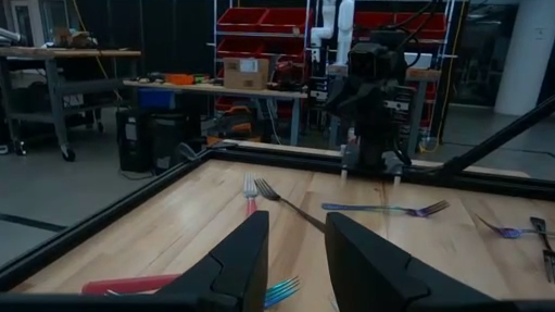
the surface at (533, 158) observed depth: 354.7cm
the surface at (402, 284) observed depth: 6.2cm
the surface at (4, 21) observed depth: 429.4cm
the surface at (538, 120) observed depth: 65.3cm
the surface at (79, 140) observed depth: 398.7cm
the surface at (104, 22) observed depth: 496.3cm
